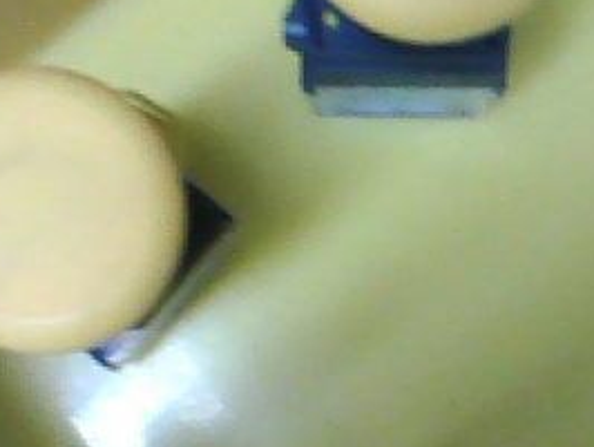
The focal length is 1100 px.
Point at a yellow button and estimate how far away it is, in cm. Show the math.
Pixel: (39, 200)
Endpoints: (39, 68), (39, 352)
Size in the image = 352 - 68 = 284 px
Actual size ≈ 3.7 cm
Distance = focal length * actual size / size in the image = 1100 * 3.7 / 284 = 14.3 cm
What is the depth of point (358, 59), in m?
0.184
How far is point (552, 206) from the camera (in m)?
0.216
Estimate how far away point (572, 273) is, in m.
0.216
